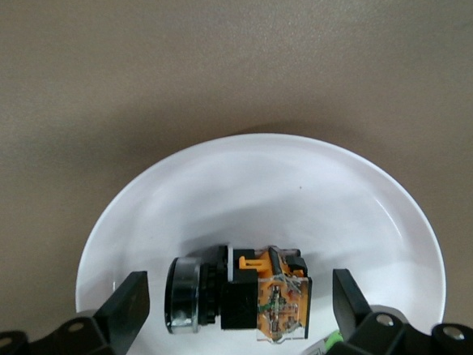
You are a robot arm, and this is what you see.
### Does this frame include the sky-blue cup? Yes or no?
no

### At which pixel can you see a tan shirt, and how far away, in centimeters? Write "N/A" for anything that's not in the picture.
N/A

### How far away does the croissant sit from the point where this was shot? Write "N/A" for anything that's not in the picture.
N/A

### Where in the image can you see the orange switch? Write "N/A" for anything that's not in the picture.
(238, 300)

